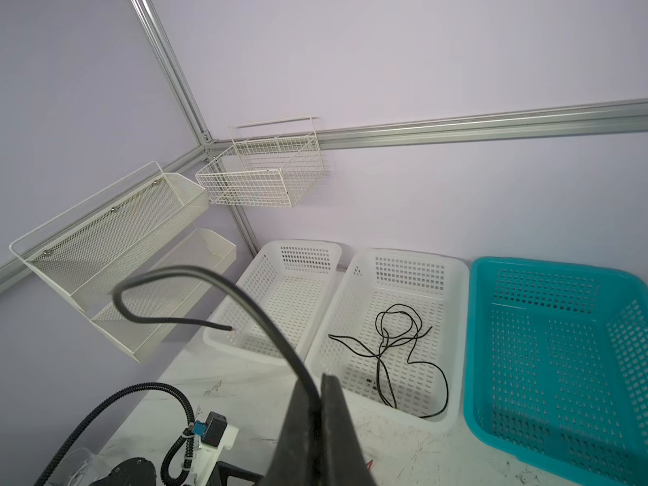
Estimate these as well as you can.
How far away does pixel 96,118 sit from the point where this was shot (m)?
=> Approx. 0.563 meters.
Tell me if pixel 242,136 is farther away than pixel 458,331. Write 1 for yes and 0 for no.
=> 1
nearer the camera? pixel 205,355 or pixel 531,271
=> Pixel 531,271.
Quick one: depth of pixel 398,277 (m)?
=> Approx. 0.713 meters.
What's the depth to pixel 260,399 (m)?
=> Approx. 0.609 meters.
